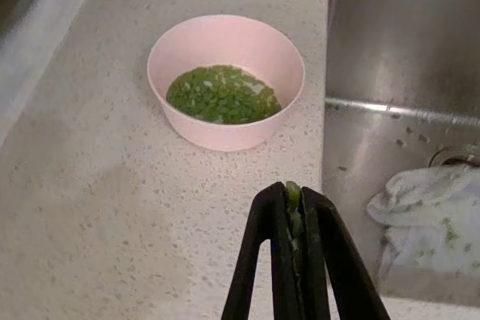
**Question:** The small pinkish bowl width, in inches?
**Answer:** 4.6 inches.

